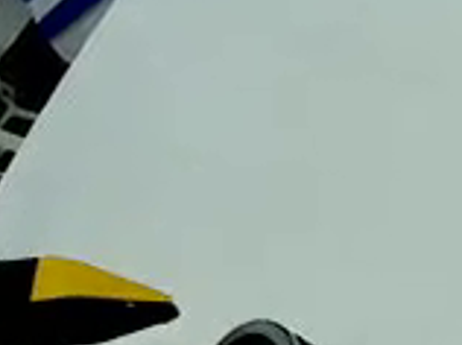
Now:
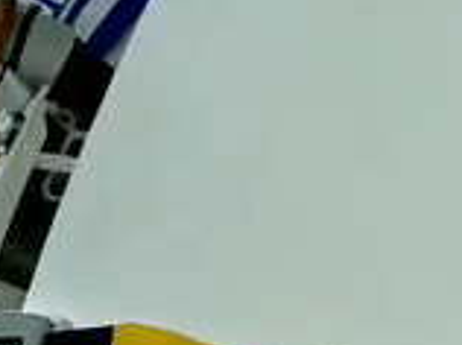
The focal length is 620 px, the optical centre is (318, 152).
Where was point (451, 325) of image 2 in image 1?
[373, 296]
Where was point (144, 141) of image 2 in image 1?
[103, 124]
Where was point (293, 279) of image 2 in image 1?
[240, 253]
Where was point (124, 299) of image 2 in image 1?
hidden
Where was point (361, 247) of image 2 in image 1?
[304, 231]
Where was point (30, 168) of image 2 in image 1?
out of view
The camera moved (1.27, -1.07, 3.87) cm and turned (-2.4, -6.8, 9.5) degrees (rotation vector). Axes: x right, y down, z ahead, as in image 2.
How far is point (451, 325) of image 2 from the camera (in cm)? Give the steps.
Same point in image 1: (373, 296)
Lens distortion: too large to triangulate
Depth ≈ 14.1 cm
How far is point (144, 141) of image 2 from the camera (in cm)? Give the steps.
Same point in image 1: (103, 124)
Lens distortion: too large to triangulate
Depth ≈ 44.8 cm
